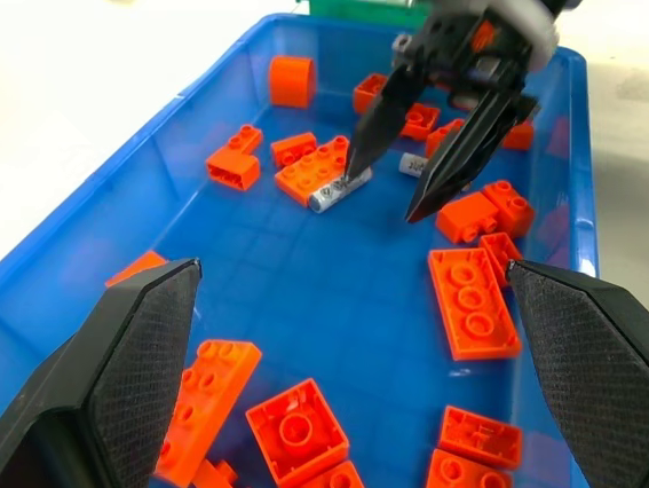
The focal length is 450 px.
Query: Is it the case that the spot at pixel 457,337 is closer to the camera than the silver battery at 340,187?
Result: yes
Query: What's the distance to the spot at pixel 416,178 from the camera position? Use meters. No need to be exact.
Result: 0.29 m
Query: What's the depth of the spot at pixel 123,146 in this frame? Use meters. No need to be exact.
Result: 0.23 m
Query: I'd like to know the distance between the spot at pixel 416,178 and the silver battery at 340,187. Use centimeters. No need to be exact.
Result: 5 cm
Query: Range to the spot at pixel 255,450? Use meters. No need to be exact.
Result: 0.19 m
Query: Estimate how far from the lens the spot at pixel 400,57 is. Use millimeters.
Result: 255 mm
